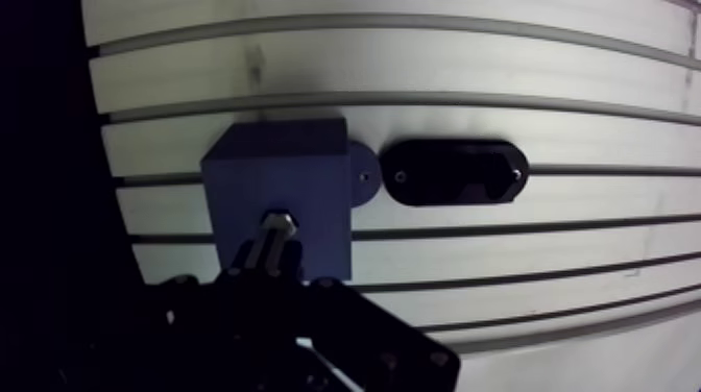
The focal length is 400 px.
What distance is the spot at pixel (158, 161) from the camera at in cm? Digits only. 26.1
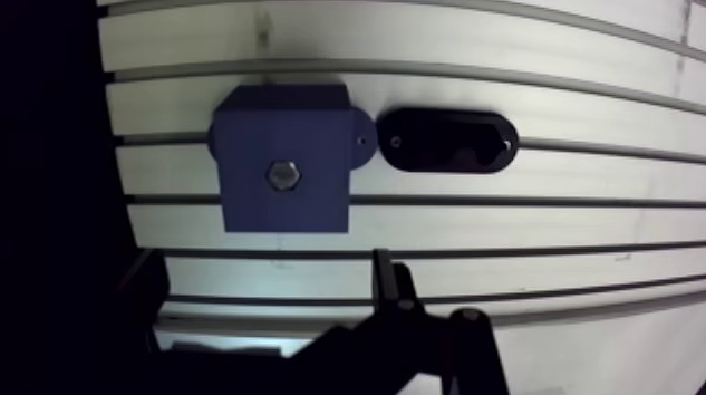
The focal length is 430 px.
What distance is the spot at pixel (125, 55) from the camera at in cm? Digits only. 26.2
